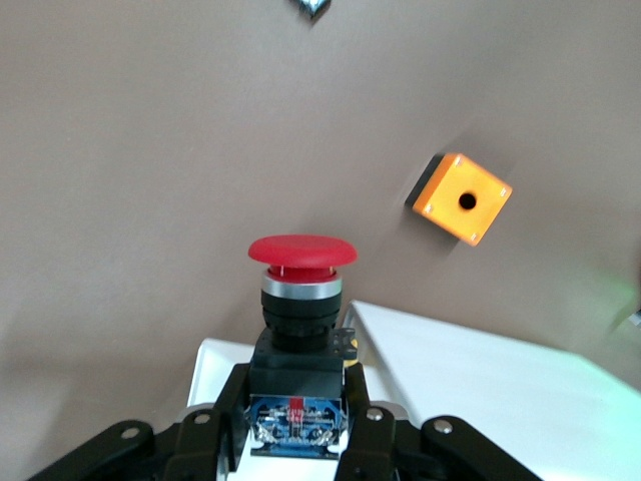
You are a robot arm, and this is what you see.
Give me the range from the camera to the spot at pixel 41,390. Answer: 48.7 cm from the camera.
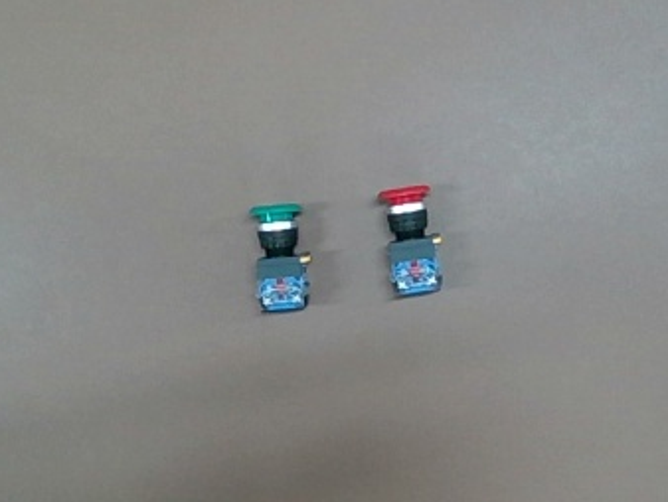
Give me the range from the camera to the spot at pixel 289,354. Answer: 59.2 cm from the camera.
